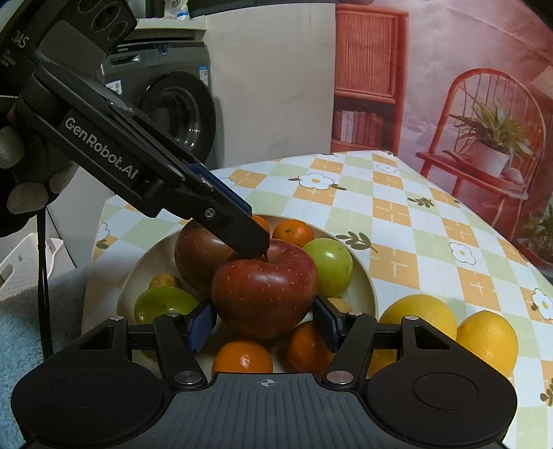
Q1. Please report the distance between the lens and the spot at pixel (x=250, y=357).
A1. 12.8 cm

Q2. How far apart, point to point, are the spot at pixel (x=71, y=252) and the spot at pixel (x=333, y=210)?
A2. 84.6 cm

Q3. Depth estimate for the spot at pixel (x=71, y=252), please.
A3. 70.0 cm

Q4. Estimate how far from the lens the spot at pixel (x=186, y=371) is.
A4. 5.9 cm

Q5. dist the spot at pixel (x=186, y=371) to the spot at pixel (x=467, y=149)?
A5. 85.1 cm

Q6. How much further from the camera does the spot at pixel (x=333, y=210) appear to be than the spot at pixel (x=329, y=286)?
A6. 13.7 cm

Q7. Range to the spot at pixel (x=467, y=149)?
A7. 55.0 cm

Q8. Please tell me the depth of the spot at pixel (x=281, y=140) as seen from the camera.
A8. 112.1 cm

